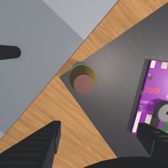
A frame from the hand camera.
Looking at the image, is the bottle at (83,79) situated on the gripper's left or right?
Left.
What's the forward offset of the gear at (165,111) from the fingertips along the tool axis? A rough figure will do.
Approximately 21 centimeters.
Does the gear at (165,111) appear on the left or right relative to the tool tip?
Right.
